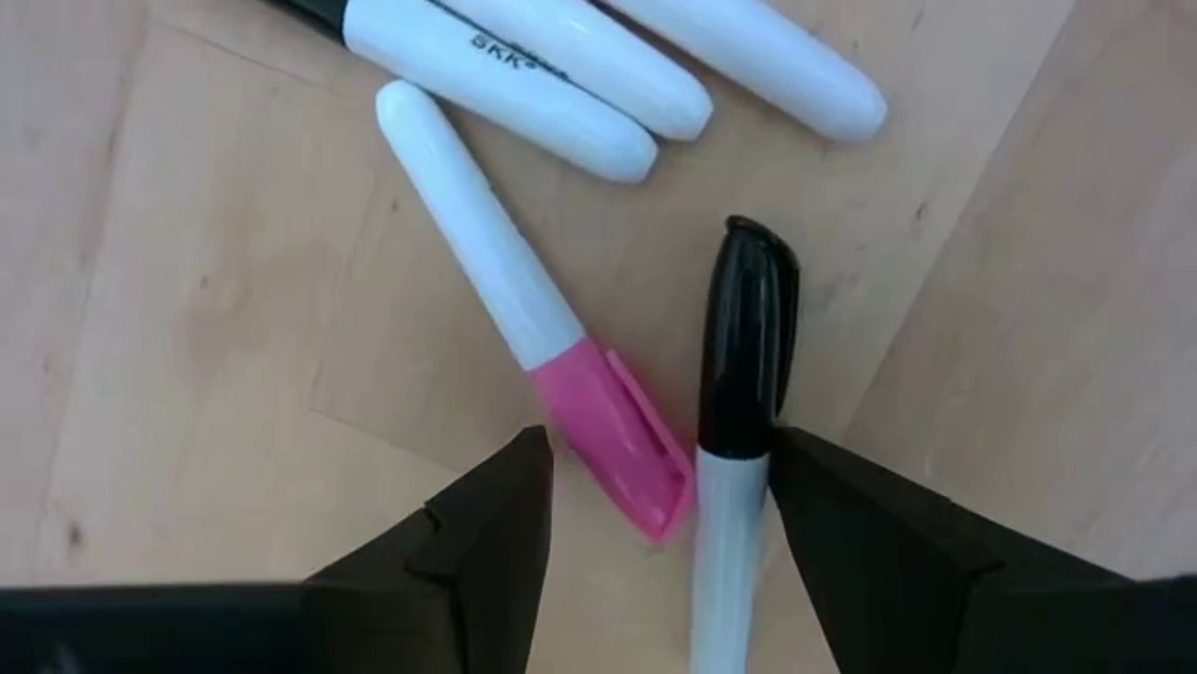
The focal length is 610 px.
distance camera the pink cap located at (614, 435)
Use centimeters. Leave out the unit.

10.1

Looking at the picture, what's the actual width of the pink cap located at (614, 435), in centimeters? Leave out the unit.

1.5

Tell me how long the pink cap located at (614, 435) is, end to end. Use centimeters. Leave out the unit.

3.5

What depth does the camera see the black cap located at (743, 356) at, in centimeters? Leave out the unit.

9.5

